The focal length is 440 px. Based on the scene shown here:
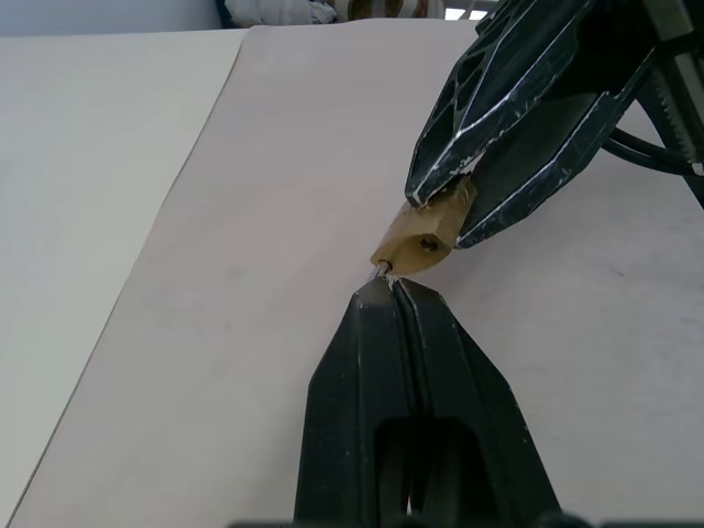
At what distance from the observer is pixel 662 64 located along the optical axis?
0.10 meters

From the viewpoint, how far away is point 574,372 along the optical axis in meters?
0.22

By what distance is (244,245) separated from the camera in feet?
0.98

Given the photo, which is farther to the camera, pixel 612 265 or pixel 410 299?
pixel 612 265

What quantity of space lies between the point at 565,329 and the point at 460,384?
0.20 m

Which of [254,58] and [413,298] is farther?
[254,58]

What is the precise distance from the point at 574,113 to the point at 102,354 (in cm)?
26.4

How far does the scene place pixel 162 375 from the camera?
0.24 m

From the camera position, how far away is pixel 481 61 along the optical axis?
0.10 m

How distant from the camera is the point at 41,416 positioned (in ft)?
0.75

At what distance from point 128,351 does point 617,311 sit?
0.28 metres

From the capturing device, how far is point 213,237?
306mm

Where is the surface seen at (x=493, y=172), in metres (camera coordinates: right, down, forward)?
(0.036, -0.024, 0.110)

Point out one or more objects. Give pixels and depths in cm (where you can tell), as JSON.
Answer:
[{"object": "brass padlock", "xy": [425, 232], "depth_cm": 9.9}, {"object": "key", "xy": [381, 272]}]

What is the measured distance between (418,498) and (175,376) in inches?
8.18

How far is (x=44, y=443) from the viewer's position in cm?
22.0

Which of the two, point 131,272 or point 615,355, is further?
point 131,272

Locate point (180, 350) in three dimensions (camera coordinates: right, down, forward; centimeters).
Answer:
(-9.9, 4.9, 25.0)
